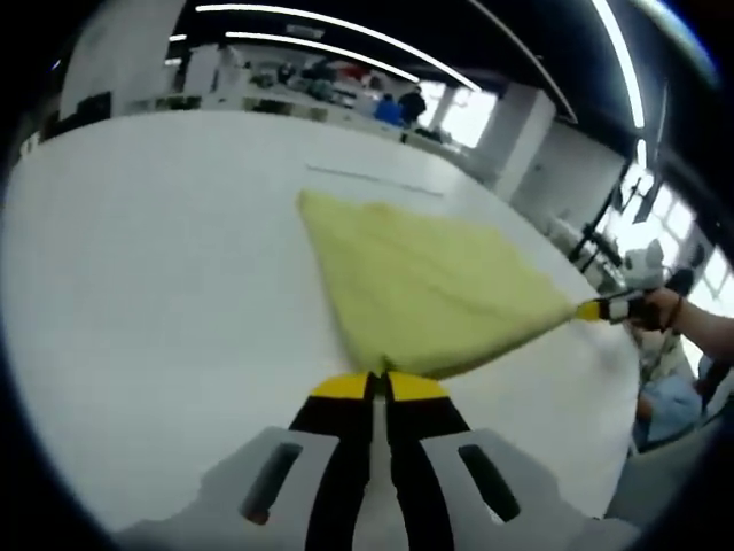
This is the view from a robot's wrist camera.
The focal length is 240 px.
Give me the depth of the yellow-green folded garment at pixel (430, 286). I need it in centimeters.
Estimated at 19.9 cm.
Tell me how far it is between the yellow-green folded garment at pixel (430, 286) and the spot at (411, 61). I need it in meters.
Approximately 6.598 m.
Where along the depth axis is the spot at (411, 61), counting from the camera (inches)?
Its depth is about 169.3 in.
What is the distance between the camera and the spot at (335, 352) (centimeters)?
Roughly 13.4 cm from the viewpoint.
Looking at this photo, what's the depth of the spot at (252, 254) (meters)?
I'd estimate 0.168 m.
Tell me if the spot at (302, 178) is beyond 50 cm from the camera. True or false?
False.
